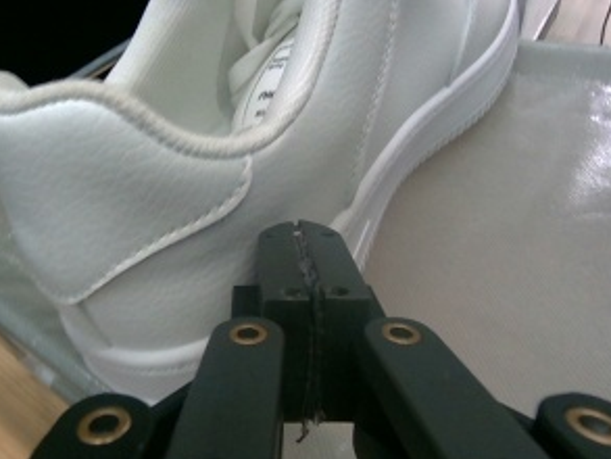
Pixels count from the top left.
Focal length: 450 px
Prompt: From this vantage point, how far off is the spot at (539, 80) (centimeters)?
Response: 23.9 cm

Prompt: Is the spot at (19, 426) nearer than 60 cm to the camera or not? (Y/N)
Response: Y

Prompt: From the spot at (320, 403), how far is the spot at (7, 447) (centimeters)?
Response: 35.4 cm

